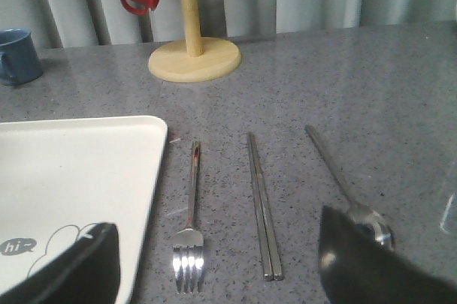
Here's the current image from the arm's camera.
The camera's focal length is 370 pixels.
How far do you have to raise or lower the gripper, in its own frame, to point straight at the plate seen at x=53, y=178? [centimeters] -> 9.7 cm down
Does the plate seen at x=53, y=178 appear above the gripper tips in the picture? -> Yes
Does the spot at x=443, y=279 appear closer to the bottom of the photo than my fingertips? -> Yes
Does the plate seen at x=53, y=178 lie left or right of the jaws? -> Left
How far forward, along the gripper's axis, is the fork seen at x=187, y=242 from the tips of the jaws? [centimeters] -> Around 15.5 cm
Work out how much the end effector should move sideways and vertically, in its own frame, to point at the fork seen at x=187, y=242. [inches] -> 1.0 in to the left, 4.2 in down
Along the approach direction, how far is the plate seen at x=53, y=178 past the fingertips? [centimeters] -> Around 25.1 cm
